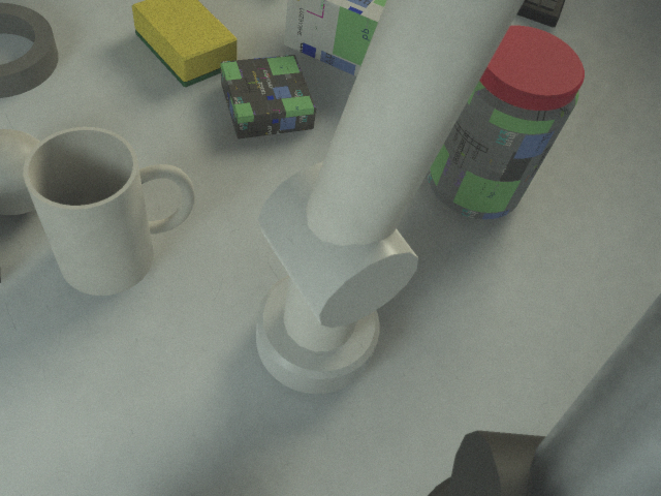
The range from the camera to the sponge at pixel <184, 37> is 62.2 cm.
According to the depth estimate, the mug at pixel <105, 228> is 43.4 cm from the camera.
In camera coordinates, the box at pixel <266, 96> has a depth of 60.1 cm.
